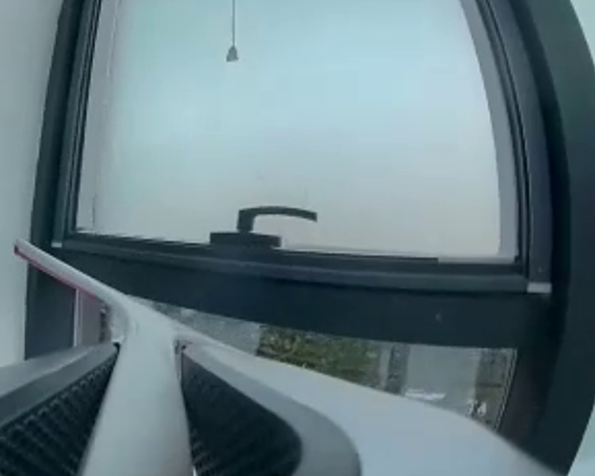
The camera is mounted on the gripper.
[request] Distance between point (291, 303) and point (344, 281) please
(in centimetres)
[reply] 8.0
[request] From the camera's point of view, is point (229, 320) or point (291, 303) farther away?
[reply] point (229, 320)
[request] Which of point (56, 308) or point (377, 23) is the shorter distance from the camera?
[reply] point (377, 23)
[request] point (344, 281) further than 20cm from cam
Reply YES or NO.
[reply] YES
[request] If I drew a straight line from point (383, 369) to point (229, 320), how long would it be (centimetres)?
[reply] 26.8
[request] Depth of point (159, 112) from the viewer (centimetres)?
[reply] 56.8
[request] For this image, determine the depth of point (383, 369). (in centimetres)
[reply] 52.6
